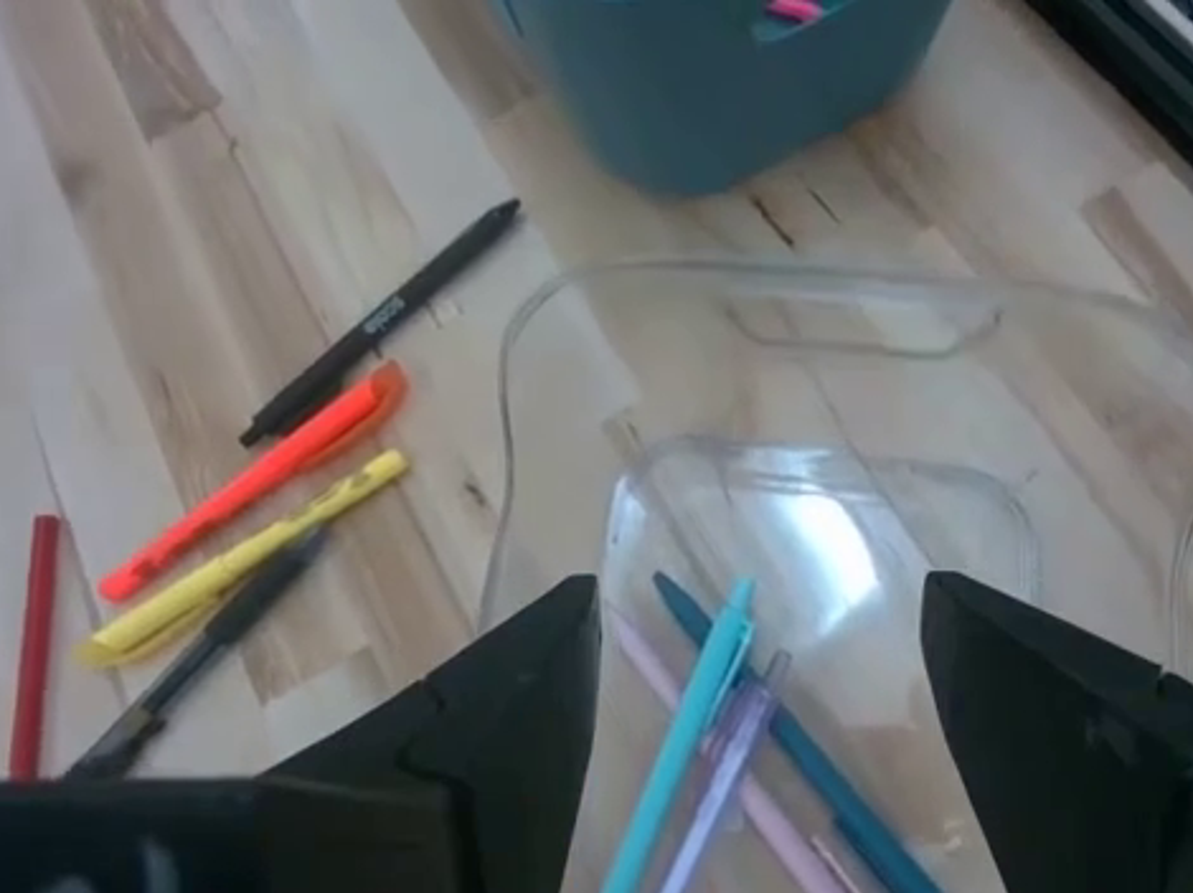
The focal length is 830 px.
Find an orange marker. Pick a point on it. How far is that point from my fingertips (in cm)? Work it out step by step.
Where the fingertips would meet: pixel (762, 602), depth: about 10.9 cm
Orange marker: pixel (255, 483), depth: about 30.9 cm
Ahead = object depth - fingertip depth = 30.9 - 10.9 = 20.0 cm
Right of the fingertips: about -17.1 cm
Down from the fingertips: about -1.1 cm
Distance = sqrt(ahead^2 + right^2 + down^2) = sqrt(20.0^2 + (-17.1)^2 + (-1.1)^2) = 26.3 cm
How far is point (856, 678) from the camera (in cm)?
27.3
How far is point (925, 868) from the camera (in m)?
0.254
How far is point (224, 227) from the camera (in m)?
0.354
